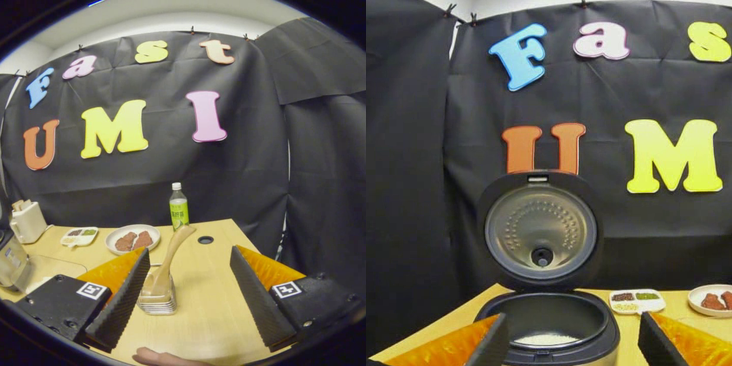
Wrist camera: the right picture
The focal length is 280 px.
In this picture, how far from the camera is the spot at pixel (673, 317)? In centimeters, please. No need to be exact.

Maybe 56 centimeters.

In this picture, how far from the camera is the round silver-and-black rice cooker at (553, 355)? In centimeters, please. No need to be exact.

Maybe 27 centimeters.

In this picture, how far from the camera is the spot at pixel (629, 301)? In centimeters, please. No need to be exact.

Maybe 67 centimeters.

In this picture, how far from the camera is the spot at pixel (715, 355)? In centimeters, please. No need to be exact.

Maybe 8 centimeters.

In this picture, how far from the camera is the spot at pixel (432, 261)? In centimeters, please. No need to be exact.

Maybe 90 centimeters.

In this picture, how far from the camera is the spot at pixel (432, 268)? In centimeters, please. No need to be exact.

Maybe 89 centimeters.

